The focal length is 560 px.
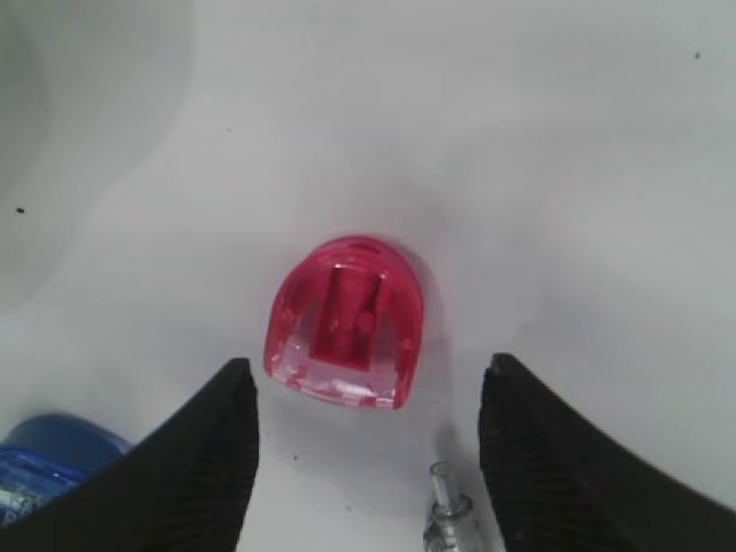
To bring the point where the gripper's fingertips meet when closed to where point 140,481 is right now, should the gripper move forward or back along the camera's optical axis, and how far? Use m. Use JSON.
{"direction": "back", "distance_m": 0.047}

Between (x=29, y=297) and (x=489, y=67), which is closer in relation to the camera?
(x=489, y=67)

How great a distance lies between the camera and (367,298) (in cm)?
13.2

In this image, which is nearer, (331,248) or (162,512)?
(162,512)

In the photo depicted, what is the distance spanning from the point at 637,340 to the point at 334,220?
0.08m

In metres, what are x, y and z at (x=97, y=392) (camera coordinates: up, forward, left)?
(-0.040, 0.165, 0.079)

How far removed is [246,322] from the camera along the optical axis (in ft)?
0.51

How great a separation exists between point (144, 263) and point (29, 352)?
0.153 ft

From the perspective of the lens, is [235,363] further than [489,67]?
No

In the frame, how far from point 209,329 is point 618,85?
0.393 ft

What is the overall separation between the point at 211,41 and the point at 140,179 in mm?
40

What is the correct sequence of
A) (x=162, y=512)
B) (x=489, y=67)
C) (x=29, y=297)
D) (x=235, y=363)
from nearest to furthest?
1. (x=162, y=512)
2. (x=235, y=363)
3. (x=489, y=67)
4. (x=29, y=297)

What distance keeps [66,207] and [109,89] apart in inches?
1.36

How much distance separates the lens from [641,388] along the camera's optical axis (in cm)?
14.4

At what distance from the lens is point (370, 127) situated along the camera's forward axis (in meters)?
0.14

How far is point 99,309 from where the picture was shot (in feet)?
0.52

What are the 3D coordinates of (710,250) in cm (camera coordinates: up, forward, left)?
(0.1, 13.5, -8.0)

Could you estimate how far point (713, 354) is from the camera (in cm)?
14.0

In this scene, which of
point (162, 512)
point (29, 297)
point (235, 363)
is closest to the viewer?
point (162, 512)

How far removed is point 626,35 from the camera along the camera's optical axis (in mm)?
128

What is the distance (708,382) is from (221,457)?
11.8 cm

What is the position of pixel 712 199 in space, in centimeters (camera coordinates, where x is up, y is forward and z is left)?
(1.3, 13.2, -8.0)

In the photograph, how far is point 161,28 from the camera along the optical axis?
141mm

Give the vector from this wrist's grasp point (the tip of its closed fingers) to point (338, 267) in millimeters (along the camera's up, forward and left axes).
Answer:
(22, 9, 6)

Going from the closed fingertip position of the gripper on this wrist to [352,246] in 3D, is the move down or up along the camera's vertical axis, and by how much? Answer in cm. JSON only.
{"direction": "up", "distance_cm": 2.7}

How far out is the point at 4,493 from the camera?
156 millimetres

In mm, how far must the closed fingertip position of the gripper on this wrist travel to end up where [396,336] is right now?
15
